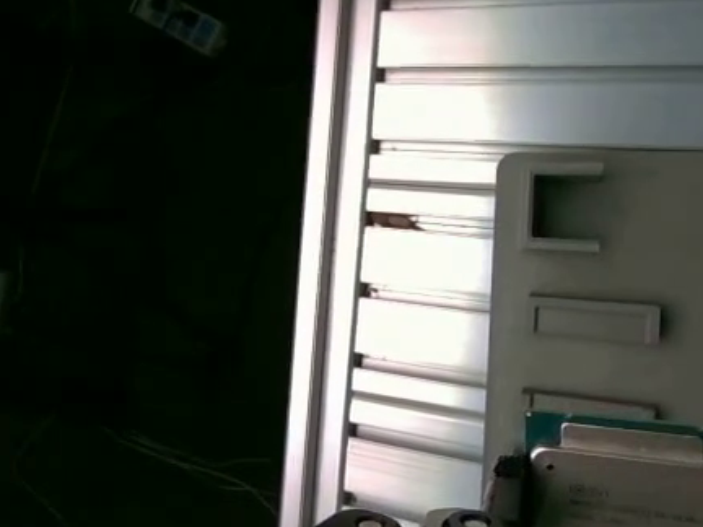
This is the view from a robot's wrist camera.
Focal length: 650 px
Say which is more distant from the camera: the spot at <407, 169> or the spot at <653, 443>. Tell me briefly. Answer: The spot at <407, 169> is the farther one.
the camera and the spot at <59, 178> less than 60 cm apart? (yes/no) Answer: no
Looking at this photo, what's the depth of the cpu at <638, 522> (cm)? Tell me briefly. Answer: About 16.1 cm.
Given 60 cm, is the spot at <671, 4> nearer the camera than that? (yes/no) Answer: yes
What's the camera depth reading for the spot at <176, 397> (cm)? Tell me briefly. Answer: The camera is 123.5 cm from the spot at <176, 397>.
Please report the distance between the lens and the spot at <246, 124>. I need it in cm. Tell me briefly. Answer: 118.2 cm, roughly.
quick q: the spot at <316, 409> under 67 cm from the cam? (yes/no) Answer: yes
The spot at <653, 443> and the spot at <316, 409>: distance (cm)? Tell me briefly. Answer: I'd say 15.6 cm.
